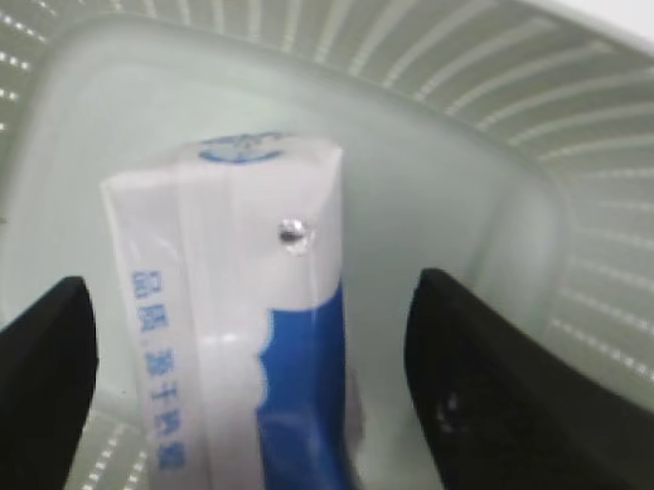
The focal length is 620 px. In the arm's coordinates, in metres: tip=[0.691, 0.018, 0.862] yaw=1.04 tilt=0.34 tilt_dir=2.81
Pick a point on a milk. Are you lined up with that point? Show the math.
Milk: at (233, 294)
Where the gripper would land: (253, 323)
Error right in the image ≈ -0.001 m
Error up in the image ≈ 0.014 m
Image right, in the arm's axes = (cos(yaw), sin(yaw)) = (cos(1.04), sin(1.04)) = (0.506, 0.862)
Image up, in the arm's axes = (-sin(yaw), cos(yaw)) = (-0.862, 0.506)
Move = error right × image right + error up × image up = -0.001 × (0.506, 0.862) + 0.014 × (-0.862, 0.506) = (-0.013, 0.006) m
Target = tip + move = (0.691, 0.018) + (-0.013, 0.006) = (0.678, 0.024) m
Length of the move = √((-0.013)² + 0.006²) = 0.014 m
Lined up (within 0.02 m)? 0.014 < 0.02, so yes
